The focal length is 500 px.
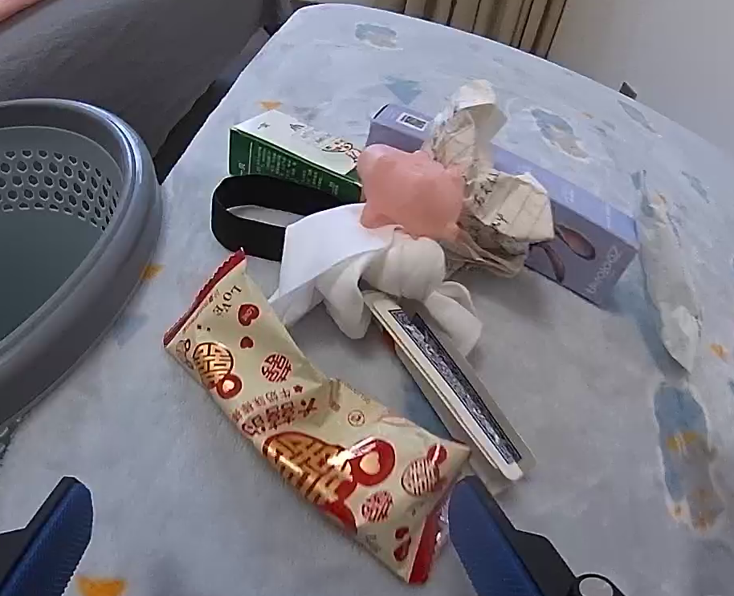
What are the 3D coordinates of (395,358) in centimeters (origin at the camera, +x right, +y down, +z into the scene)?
(1.2, 2.4, 19.9)

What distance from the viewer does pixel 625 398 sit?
21.8 centimetres

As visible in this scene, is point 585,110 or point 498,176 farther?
point 585,110

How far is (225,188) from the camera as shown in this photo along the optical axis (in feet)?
0.736

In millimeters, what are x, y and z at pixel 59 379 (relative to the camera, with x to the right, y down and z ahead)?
(-112, 28, 153)

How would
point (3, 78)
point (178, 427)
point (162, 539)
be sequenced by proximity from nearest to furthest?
point (162, 539) < point (178, 427) < point (3, 78)

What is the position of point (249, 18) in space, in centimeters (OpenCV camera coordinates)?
(-22.6, -63.2, 95.2)

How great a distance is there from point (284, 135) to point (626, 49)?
1.432 metres

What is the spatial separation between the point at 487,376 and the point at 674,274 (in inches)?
4.66

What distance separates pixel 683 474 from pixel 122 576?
24.7 cm

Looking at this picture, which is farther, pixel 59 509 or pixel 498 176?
pixel 498 176

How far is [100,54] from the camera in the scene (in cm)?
46.4

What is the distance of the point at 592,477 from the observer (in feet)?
0.604

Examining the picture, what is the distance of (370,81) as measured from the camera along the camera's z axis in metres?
0.382

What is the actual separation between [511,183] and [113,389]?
0.181m

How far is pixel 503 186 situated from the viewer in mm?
206

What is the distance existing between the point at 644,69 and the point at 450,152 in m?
1.312

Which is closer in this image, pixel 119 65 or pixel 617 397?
pixel 617 397

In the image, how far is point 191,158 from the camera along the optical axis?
10.32 inches

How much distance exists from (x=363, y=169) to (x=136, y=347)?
0.378 feet

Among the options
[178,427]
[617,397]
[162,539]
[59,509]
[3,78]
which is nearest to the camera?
[59,509]

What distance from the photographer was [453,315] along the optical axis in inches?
7.66

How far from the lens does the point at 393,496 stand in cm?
13.4
